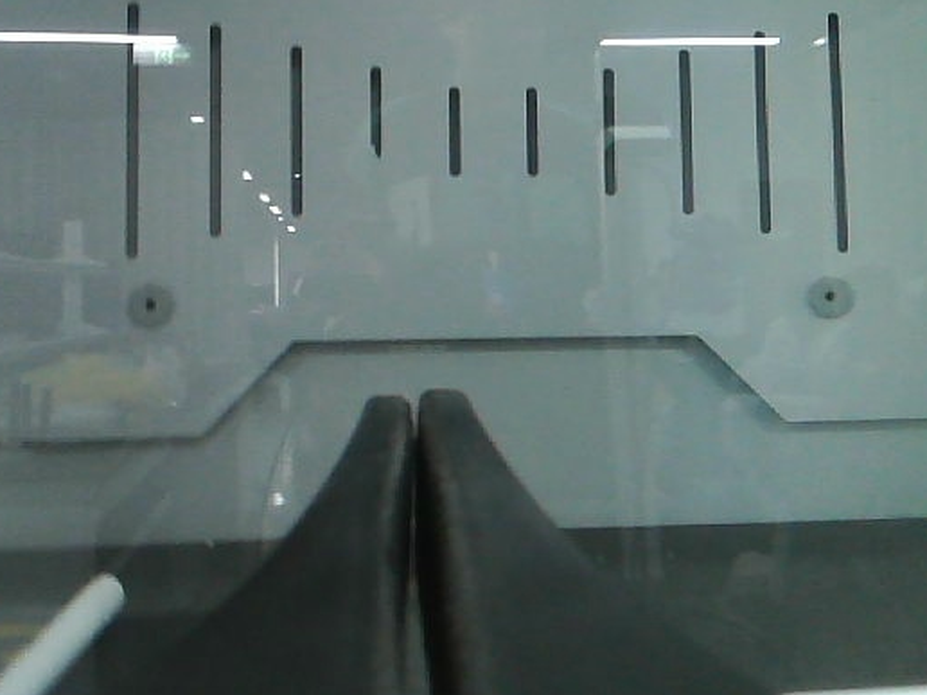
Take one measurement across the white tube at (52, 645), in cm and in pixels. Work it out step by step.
True size ≈ 3.8 cm
Edges: (39, 633), (73, 665)
Size in the image = √((73 - 39)² + (665 - 633)²) = 47 px
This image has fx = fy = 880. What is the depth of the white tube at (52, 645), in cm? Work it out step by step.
Depth = focal length × true size / size in the image = 880 × 3.8 / 47 = 71.1 cm
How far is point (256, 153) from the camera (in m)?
1.094
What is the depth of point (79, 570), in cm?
99.1
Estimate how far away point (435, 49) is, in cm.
111.8
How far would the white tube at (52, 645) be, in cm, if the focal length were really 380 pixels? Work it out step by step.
Depth = focal length × true size / size in the image = 380 × 3.8 / 47 = 30.7 cm
